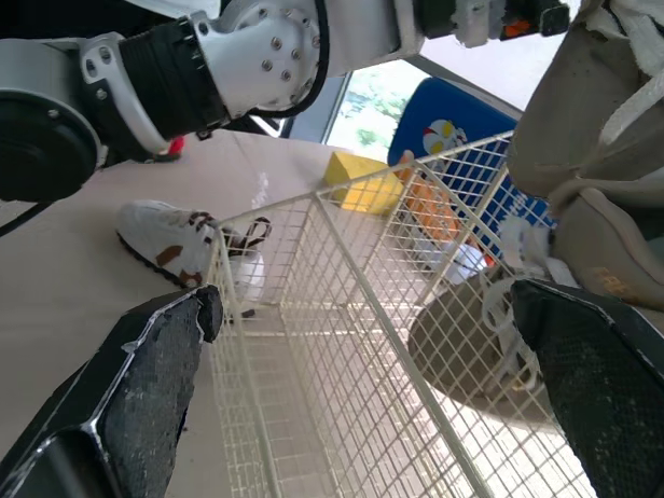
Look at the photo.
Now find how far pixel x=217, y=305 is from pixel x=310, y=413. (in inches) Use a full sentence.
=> The actual distance between pixel x=310, y=413 and pixel x=217, y=305 is close to 9.3 inches.
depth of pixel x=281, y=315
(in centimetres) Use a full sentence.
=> Pixel x=281, y=315 has a depth from the camera of 37.8 centimetres.
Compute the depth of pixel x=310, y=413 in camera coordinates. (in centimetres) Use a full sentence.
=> The depth of pixel x=310, y=413 is 31.2 centimetres.
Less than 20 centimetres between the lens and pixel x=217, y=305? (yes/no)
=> yes
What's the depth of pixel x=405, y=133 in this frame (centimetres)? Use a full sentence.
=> The camera sees pixel x=405, y=133 at a depth of 67.6 centimetres.
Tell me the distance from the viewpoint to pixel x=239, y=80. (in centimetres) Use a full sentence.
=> Pixel x=239, y=80 sits 21.3 centimetres from the camera.
